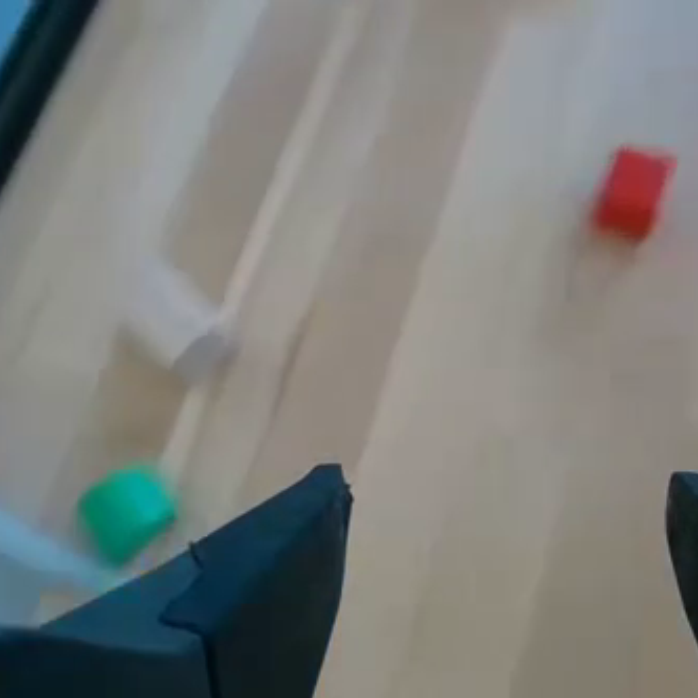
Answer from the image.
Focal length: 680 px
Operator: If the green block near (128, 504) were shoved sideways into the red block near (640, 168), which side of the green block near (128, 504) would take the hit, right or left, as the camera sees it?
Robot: right
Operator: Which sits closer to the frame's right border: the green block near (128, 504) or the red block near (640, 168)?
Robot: the red block
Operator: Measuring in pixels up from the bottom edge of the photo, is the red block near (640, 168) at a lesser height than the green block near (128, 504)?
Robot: no
